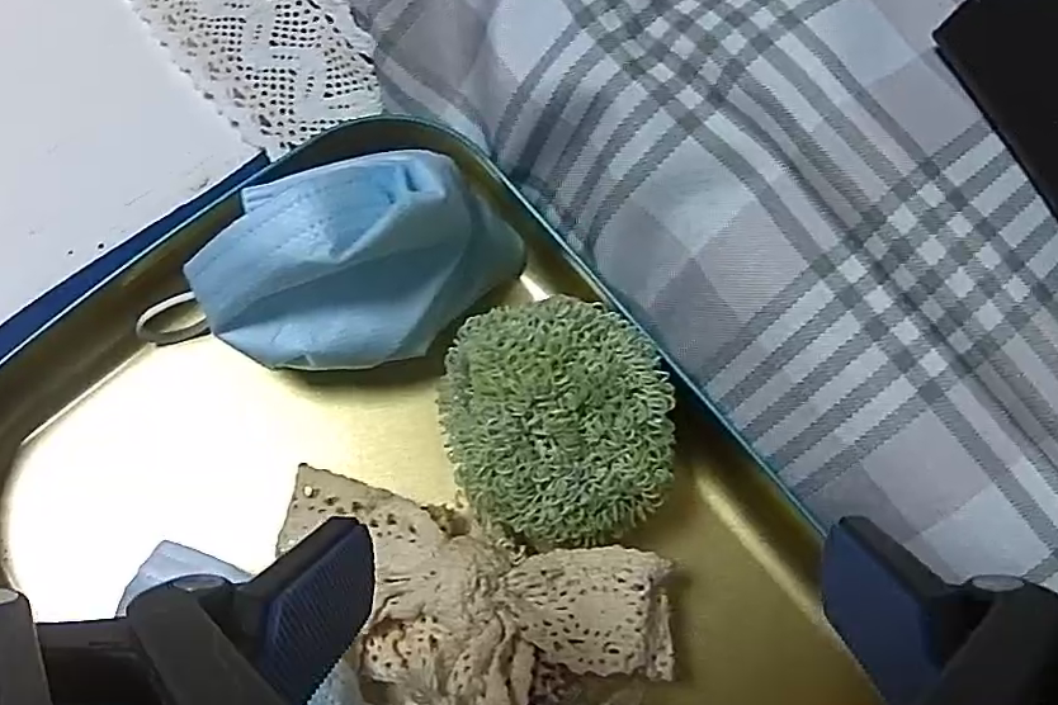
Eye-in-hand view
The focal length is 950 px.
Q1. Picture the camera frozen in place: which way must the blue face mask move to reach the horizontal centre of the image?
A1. right

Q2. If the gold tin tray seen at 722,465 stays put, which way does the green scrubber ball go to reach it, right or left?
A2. right

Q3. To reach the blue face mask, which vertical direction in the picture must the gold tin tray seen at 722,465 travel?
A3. up

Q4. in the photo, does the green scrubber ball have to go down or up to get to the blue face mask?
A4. up

